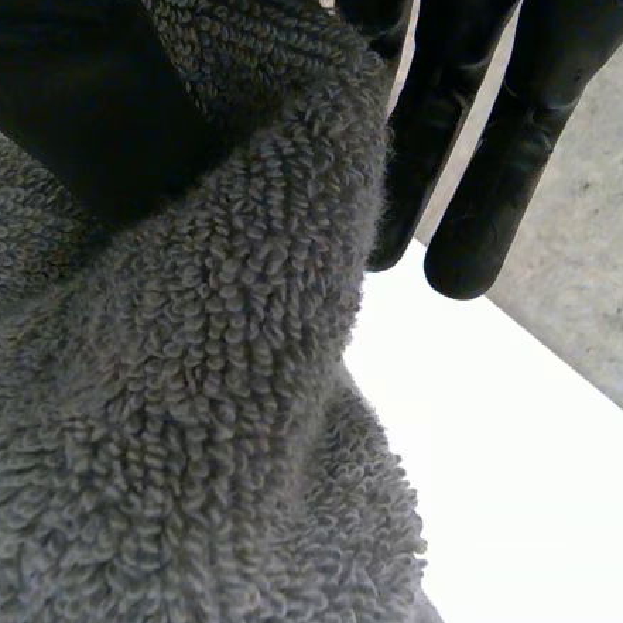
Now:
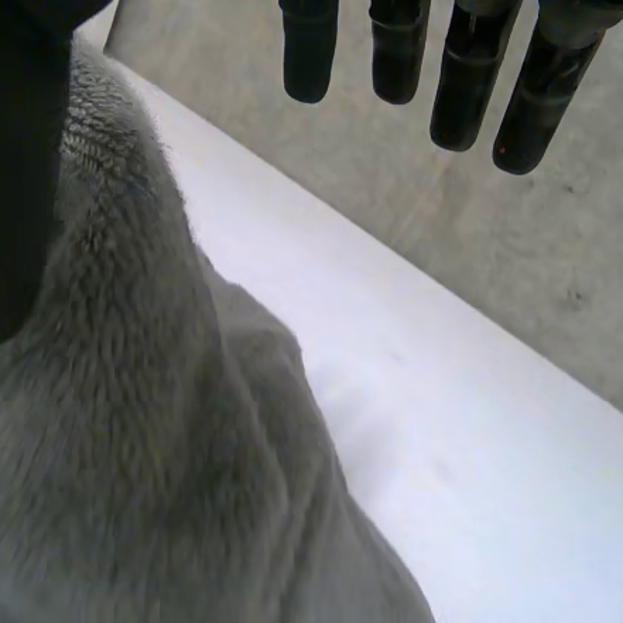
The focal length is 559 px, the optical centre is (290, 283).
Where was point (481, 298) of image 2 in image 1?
[517, 307]
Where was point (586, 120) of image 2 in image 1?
out of view
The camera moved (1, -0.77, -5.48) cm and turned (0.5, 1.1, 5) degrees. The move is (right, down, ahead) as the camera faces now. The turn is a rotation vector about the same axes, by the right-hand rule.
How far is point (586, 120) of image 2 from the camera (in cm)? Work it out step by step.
In image 1: out of view, so can't triangulate
Estimated depth ≈ 57.7 cm
